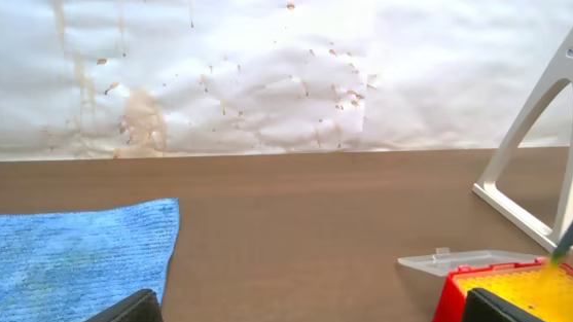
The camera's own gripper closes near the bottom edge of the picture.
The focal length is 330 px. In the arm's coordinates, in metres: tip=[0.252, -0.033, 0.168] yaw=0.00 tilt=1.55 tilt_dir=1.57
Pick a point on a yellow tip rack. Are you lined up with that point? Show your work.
Yellow tip rack: pixel (543, 298)
Going straight down, the gripper lands: below the image
Gap right in the image ≈ 0.192 m
Gap up in the image ≈ 0.137 m
Image right, in the arm's axes = (cos(yaw), sin(yaw)) = (cos(0.00), sin(0.00)) = (1.000, 0.000)
Image up, in the arm's axes = (-sin(yaw), cos(yaw)) = (0.000, 1.000)
Move = gap right × image right + gap up × image up = 0.192 × (1.000, 0.000) + 0.137 × (0.000, 1.000) = (0.192, 0.137) m
New position = tip + move = (0.252, -0.033) + (0.192, 0.137) = (0.444, 0.104) m
Length of the move = √(0.192² + 0.137²) = 0.236 m
Lined up (within 0.02 m)? 0.236 ≥ 0.02, so no
